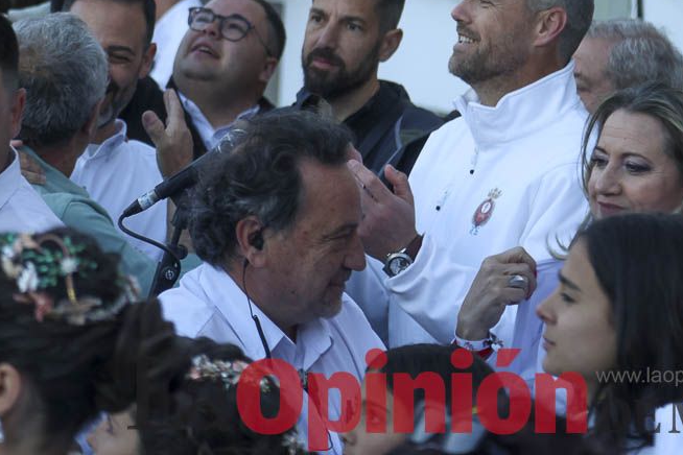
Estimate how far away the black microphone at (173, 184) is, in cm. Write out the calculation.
Edge pixels: (119, 217), (216, 153)
True span parallel to the image plane: about 24.7 cm
Span in the image = sqrt((216 - 119)^2 + (217 - 153)^2) = 116 px
Focal length: about 3550 px
Distance from the camera = focal length * true span / span in the image = 3550 * 24.7 / 116 = 755.9 cm
